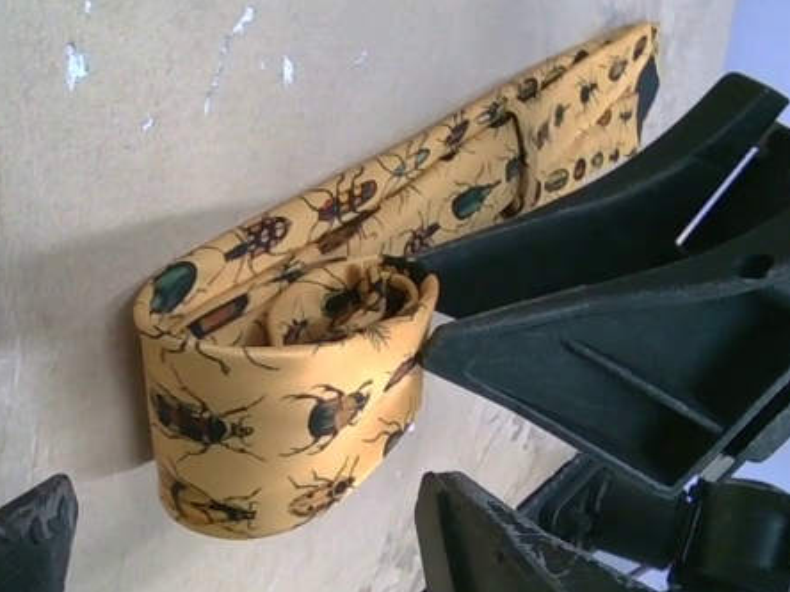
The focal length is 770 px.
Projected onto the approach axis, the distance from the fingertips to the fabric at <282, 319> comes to 2.5 inches.
